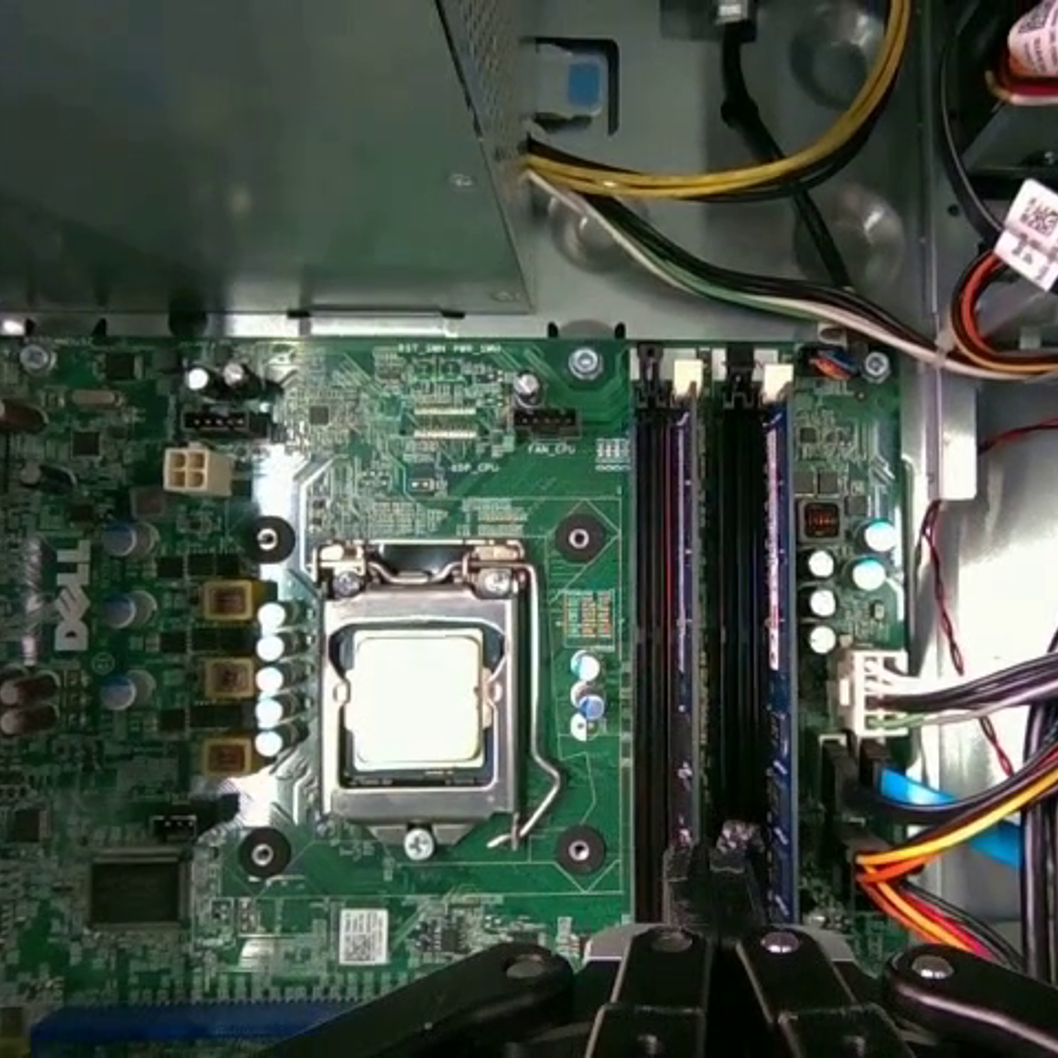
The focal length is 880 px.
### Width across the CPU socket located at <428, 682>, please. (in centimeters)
5.0cm

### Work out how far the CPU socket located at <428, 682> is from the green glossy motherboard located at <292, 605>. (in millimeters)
38mm

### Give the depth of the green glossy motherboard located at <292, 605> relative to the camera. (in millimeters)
208mm

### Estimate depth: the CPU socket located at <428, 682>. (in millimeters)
205mm

